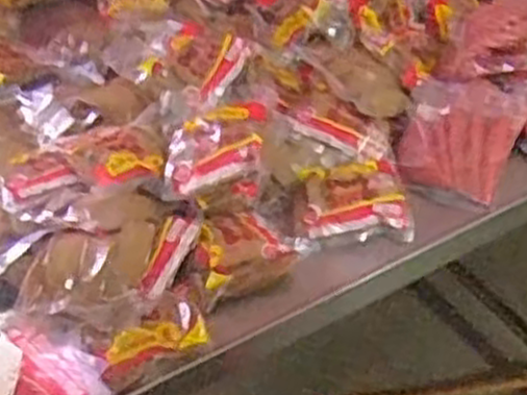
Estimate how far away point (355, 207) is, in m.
0.92
